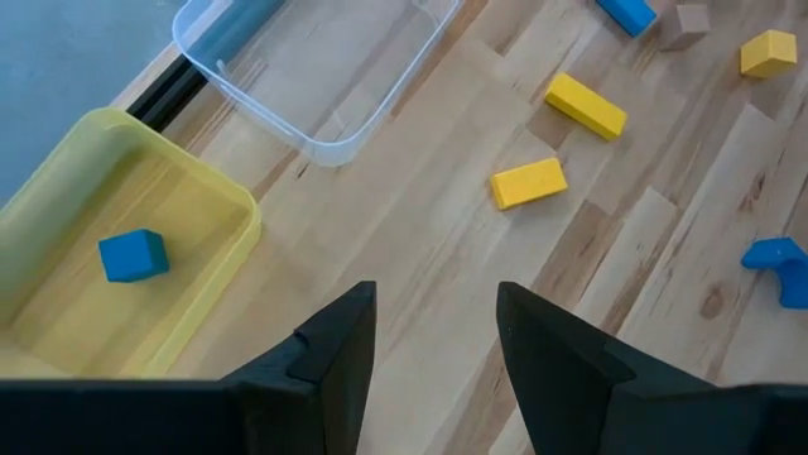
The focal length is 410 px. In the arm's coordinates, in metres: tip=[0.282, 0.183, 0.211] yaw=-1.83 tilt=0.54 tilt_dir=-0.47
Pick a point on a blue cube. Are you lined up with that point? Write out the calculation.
Blue cube: at (133, 252)
Where the gripper would land: (386, 305)
Gap right in the picture ≈ -0.175 m
Gap up in the picture ≈ 0.035 m
Picture right, in the arm's axes = (cos(yaw), sin(yaw)) = (cos(-1.83), sin(-1.83)) = (-0.256, -0.967)
Picture up, in the arm's axes = (-sin(yaw), cos(yaw)) = (0.967, -0.256)
Move = gap right · picture right + gap up · picture up = -0.175 · (-0.256, -0.967) + 0.035 · (0.967, -0.256) = (0.079, 0.160) m
Goal = tip + move = (0.282, 0.183) + (0.079, 0.160) = (0.361, 0.343) m
Length of the move = √(0.079² + 0.160²) = 0.178 m
Lined up (within 0.02 m)? 0.178 ≥ 0.02, so no
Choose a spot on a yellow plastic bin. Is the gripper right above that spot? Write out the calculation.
Yellow plastic bin: at (89, 327)
Where the gripper would land: (386, 305)
Gap right in the picture ≈ -0.217 m
Gap up in the picture ≈ -0.016 m
Picture right, in the arm's axes = (cos(yaw), sin(yaw)) = (cos(-1.83), sin(-1.83)) = (-0.256, -0.967)
Picture up, in the arm's axes = (-sin(yaw), cos(yaw)) = (0.967, -0.256)
Move = gap right · picture right + gap up · picture up = -0.217 · (-0.256, -0.967) + (-0.016) · (0.967, -0.256) = (0.040, 0.214) m
Goal = tip + move = (0.282, 0.183) + (0.040, 0.214) = (0.322, 0.397) m
Length of the move = √(0.040² + 0.214²) = 0.218 m
Lined up (within 0.02 m)? 0.218 ≥ 0.02, so no
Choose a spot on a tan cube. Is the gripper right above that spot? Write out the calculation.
Tan cube: at (686, 19)
Where the gripper would land: (386, 305)
Gap right in the picture ≈ 0.276 m
Gap up in the picture ≈ 0.261 m
Picture right, in the arm's axes = (cos(yaw), sin(yaw)) = (cos(-1.83), sin(-1.83)) = (-0.256, -0.967)
Picture up, in the arm's axes = (-sin(yaw), cos(yaw)) = (0.967, -0.256)
Move = gap right · picture right + gap up · picture up = 0.276 · (-0.256, -0.967) + 0.261 · (0.967, -0.256) = (0.182, -0.334) m
Goal = tip + move = (0.282, 0.183) + (0.182, -0.334) = (0.464, -0.151) m
Length of the move = √(0.182² + (-0.334)²) = 0.380 m
Lined up (within 0.02 m)? 0.380 ≥ 0.02, so no
